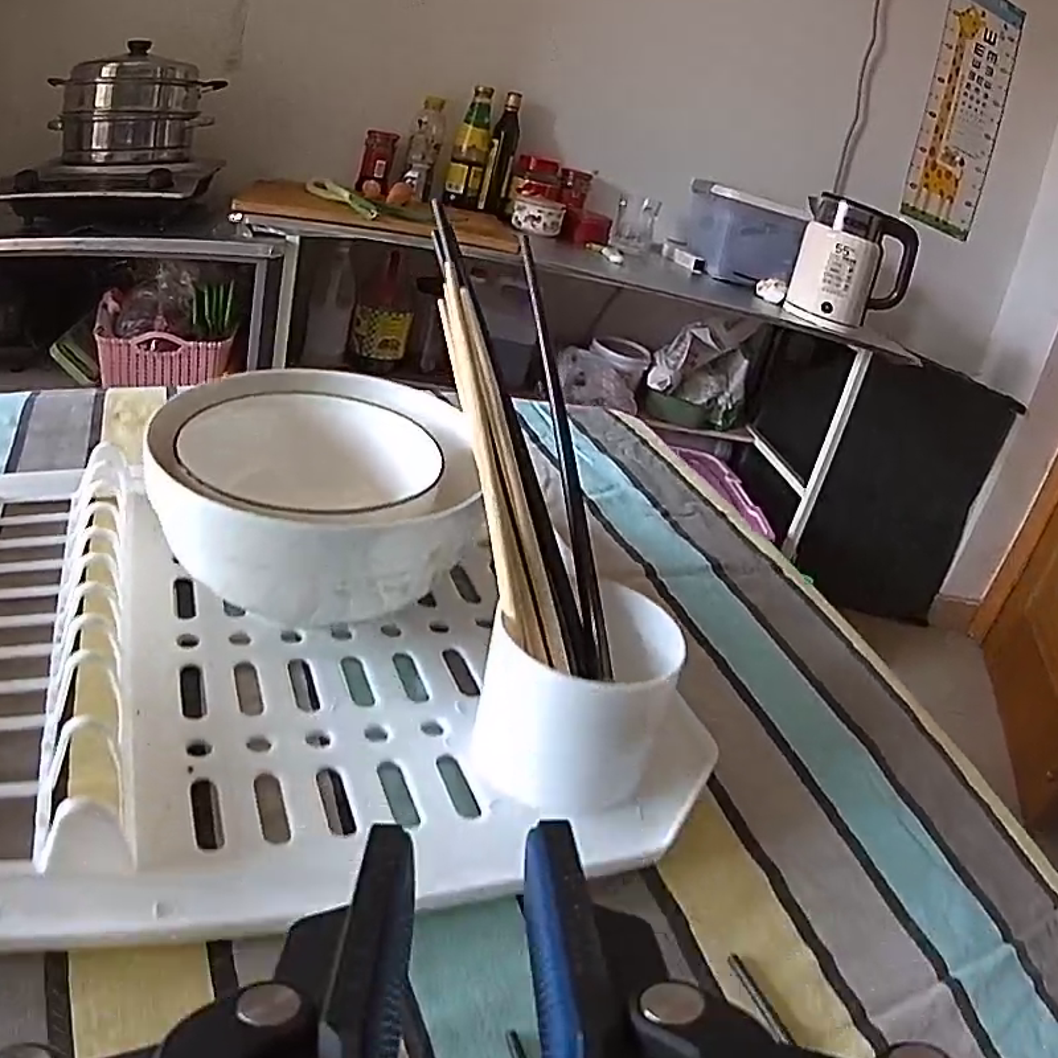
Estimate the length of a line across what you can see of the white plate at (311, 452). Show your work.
Physical size ≈ 11.8 cm
Edges: (174, 446), (444, 460)
Size in pixels = √((444 − 174)² + (460 − 446)²) = 270 px
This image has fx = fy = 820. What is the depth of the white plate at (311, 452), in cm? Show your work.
Depth = focal length × physical size ÷ size in pixels = 820 × 11.8 ÷ 270 = 35.8 cm
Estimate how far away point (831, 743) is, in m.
0.367
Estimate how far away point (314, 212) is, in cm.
107.7
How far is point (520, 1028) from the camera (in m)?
0.227
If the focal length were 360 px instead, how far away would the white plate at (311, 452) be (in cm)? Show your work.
Depth = focal length × physical size ÷ size in pixels = 360 × 11.8 ÷ 270 = 15.7 cm
